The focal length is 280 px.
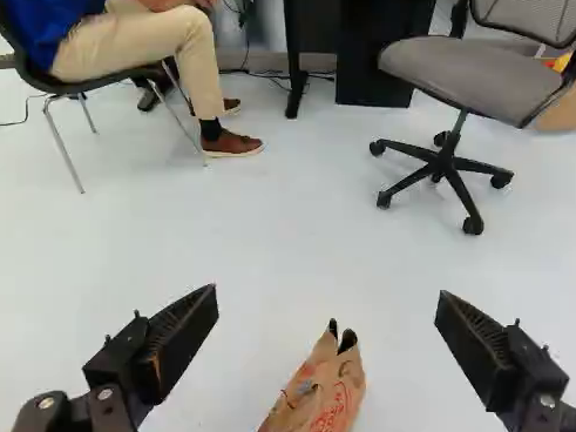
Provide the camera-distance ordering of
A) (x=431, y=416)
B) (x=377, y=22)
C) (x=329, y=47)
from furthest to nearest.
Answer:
1. (x=329, y=47)
2. (x=377, y=22)
3. (x=431, y=416)

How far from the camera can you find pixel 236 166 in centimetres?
145.2

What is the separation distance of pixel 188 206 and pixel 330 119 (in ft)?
3.153

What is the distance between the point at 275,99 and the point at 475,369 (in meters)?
1.964

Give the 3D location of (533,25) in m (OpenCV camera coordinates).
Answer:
(0.779, -0.613, 0.806)

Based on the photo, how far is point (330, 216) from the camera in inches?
46.57

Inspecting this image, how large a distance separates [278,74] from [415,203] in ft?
4.869

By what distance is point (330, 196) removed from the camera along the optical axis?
1.262 meters

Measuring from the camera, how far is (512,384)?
9.6 cm

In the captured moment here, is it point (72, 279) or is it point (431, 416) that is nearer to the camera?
point (431, 416)

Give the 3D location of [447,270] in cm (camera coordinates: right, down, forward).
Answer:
(59.4, 20.2, 95.9)

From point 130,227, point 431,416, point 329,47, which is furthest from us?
point 329,47

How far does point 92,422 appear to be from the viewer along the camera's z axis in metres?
0.098

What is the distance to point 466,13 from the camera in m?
0.957

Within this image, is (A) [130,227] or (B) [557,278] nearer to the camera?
(B) [557,278]

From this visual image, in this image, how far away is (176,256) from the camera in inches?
43.99

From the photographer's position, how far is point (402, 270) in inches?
38.52

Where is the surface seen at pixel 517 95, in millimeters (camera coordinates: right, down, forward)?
(613, -324, 679)

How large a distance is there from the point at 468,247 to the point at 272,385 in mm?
874

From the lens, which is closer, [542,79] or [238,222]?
[542,79]

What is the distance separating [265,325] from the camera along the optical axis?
902 millimetres

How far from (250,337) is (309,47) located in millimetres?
1852

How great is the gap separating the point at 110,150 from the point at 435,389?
1.812 meters
